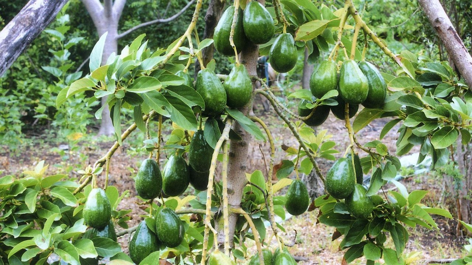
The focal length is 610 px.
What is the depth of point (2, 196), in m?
1.584
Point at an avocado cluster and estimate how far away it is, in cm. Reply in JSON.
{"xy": [347, 88], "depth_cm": 131.6}
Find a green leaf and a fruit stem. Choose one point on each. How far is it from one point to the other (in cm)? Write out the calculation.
Green leaf: pixel (246, 123), depth ~ 128.9 cm
Fruit stem: pixel (269, 177), depth ~ 139.0 cm
Difference in the image plane ~ 13.2 cm
Depth difference = 139.0 - 128.9 = 10.1 cm
Total distance = sqrt(difference in the image plane**2 + depth difference**2) = sqrt(13.2**2 + 10.1**2) = 16.6 cm
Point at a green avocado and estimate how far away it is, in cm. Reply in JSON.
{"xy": [226, 31], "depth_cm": 138.5}
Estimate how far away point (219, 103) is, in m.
1.268
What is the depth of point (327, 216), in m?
1.571
